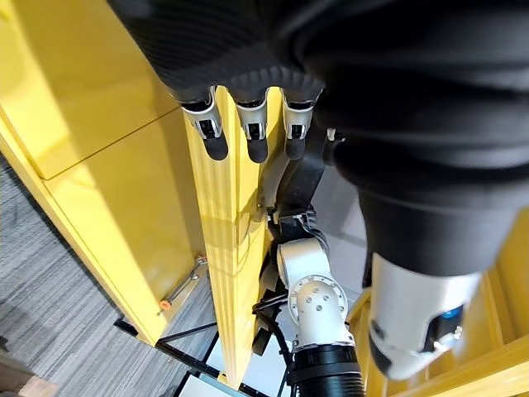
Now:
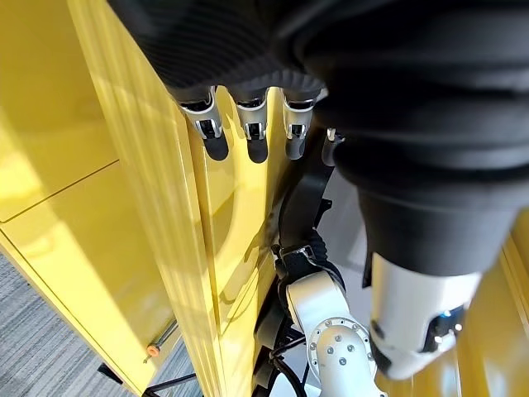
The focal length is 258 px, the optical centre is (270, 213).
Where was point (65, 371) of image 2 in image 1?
[86, 323]
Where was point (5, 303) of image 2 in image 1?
[35, 259]
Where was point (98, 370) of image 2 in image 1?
[114, 324]
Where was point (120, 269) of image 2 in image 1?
[138, 231]
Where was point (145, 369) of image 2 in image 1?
[157, 321]
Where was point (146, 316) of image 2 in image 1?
[159, 276]
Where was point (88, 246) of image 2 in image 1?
[111, 208]
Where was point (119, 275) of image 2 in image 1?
[137, 237]
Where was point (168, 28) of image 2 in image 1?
on the gripper
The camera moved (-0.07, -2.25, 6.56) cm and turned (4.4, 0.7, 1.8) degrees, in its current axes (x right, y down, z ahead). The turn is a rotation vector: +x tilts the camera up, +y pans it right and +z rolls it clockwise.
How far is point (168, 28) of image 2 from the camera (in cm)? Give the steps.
In image 1: it moves with the camera, so can't triangulate
Estimated depth ≈ 6.6 cm
